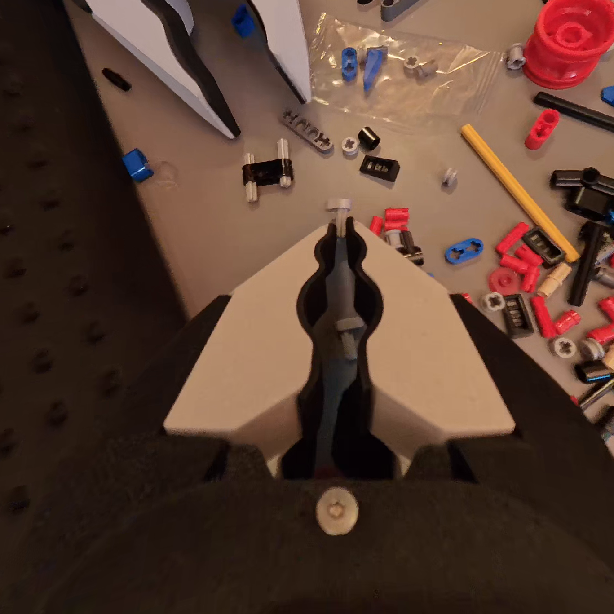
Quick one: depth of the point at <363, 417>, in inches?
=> About 3.3 in.
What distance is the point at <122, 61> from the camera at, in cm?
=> The depth is 19.1 cm.
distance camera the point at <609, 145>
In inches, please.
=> The camera is 5.2 in from the point at <609, 145>.
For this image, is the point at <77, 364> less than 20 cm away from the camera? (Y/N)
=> Y
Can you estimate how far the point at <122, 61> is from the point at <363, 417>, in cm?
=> I'd say 22.2 cm.
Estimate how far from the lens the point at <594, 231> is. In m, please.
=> The depth is 0.122 m.
